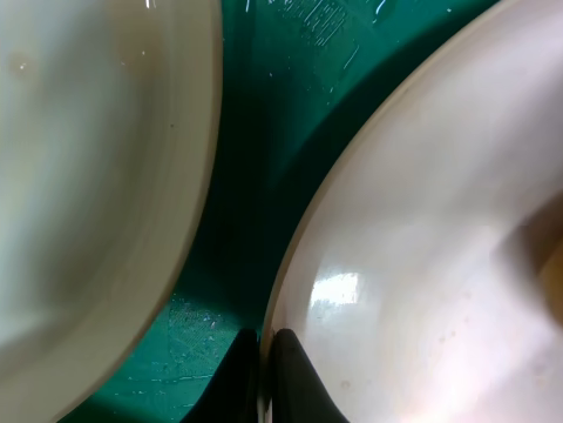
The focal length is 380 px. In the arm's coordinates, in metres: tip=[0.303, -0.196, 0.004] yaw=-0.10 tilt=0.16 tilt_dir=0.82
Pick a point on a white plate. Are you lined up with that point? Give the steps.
White plate: at (54, 94)
Where the gripper would land: (259, 327)
Error right in the image ≈ -0.043 m
Error up in the image ≈ 0.060 m
Image right, in the arm's axes = (cos(yaw), sin(yaw)) = (cos(-0.10), sin(-0.10)) = (0.995, -0.100)
Image up, in the arm's axes = (-sin(yaw), cos(yaw)) = (0.100, 0.995)
Move = error right × image right + error up × image up = -0.043 × (0.995, -0.100) + 0.060 × (0.100, 0.995) = (-0.037, 0.064) m
Goal = tip + move = (0.303, -0.196) + (-0.037, 0.064) = (0.266, -0.132) m
Length of the move = √((-0.037)² + 0.064²) = 0.074 m
Lined up (within 0.02 m)? 0.074 ≥ 0.02, so no
